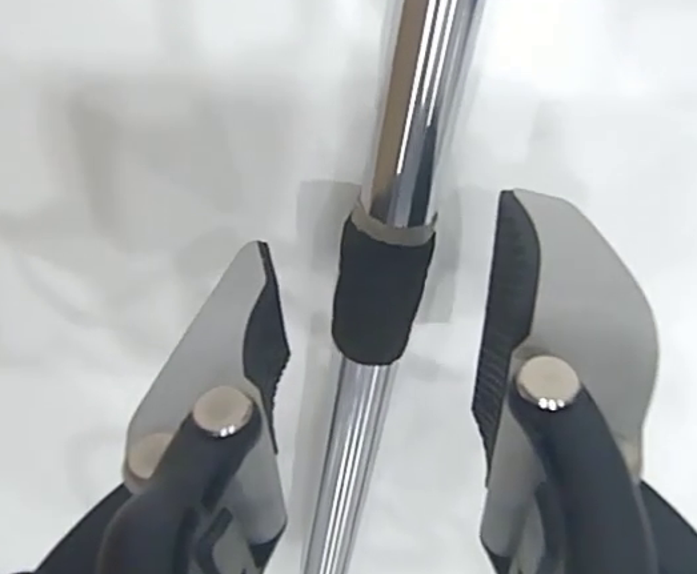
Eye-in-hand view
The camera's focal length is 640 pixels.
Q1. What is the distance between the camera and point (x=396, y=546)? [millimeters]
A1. 222

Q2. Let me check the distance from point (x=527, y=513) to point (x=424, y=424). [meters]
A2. 0.102

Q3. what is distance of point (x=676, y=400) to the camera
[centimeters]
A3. 17.1

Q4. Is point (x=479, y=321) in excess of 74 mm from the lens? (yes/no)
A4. yes

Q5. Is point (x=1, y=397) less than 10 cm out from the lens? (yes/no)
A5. no

